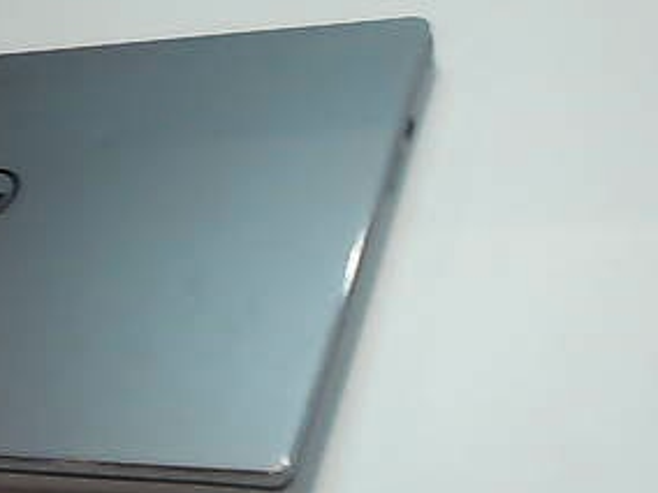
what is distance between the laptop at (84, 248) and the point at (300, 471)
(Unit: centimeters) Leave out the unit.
12.6
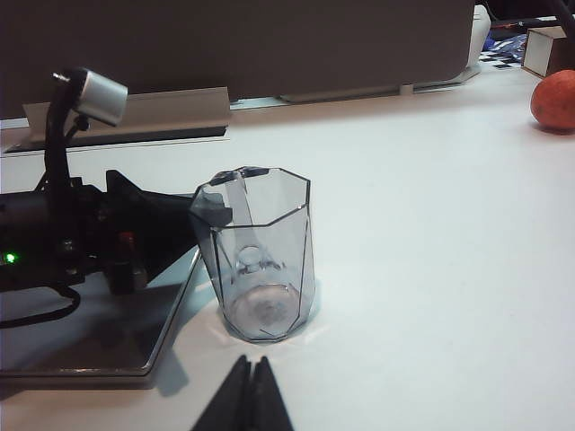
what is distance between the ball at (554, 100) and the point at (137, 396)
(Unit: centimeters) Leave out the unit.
56.9
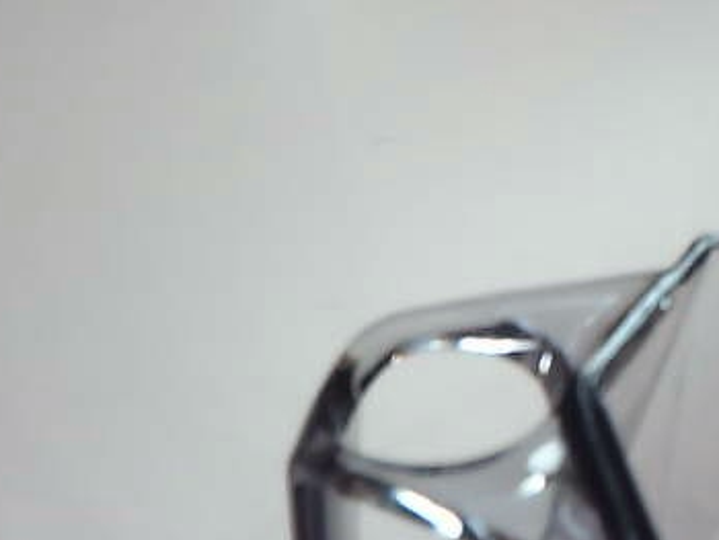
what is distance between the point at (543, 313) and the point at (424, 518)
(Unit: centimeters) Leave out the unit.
7.7
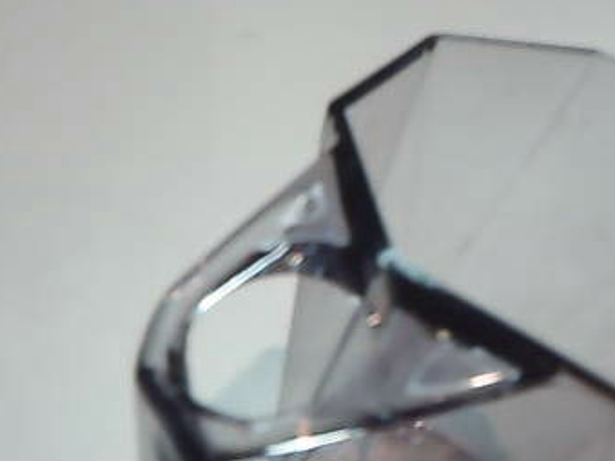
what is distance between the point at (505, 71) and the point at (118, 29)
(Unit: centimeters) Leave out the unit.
21.0
